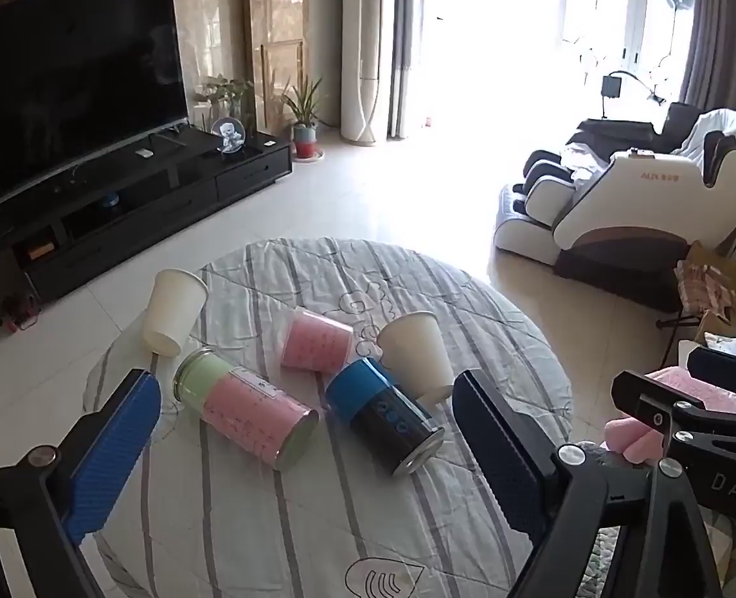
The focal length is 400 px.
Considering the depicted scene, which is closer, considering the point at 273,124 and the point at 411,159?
the point at 273,124

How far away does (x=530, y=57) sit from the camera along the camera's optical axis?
225.4cm

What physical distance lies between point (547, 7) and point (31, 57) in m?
2.946

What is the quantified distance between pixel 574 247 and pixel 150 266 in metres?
1.907

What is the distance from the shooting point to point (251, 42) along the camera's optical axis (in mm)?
1813

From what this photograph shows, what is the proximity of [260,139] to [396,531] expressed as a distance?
2150 mm

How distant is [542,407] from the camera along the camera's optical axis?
0.421 m

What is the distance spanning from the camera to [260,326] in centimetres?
47.2

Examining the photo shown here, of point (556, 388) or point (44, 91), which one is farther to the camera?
point (44, 91)

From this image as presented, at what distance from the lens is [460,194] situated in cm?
226.8

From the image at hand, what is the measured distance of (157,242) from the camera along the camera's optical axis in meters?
1.655

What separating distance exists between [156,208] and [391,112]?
1909 mm

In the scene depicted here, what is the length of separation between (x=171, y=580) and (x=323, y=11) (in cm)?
289.4

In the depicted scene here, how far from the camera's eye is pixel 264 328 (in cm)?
47.1

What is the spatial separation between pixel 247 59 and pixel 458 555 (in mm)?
2415

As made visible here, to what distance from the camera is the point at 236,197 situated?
195.1 cm

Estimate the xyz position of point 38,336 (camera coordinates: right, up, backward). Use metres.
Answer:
(-1.296, -0.188, -1.179)

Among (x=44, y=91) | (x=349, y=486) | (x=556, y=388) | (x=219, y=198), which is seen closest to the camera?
(x=349, y=486)

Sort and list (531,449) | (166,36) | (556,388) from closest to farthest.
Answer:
(531,449) → (556,388) → (166,36)

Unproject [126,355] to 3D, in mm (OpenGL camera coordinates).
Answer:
(-286, -74, -411)

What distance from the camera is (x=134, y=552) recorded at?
0.256 meters

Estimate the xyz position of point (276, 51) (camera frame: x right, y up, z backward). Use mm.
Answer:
(-502, 1482, -1993)
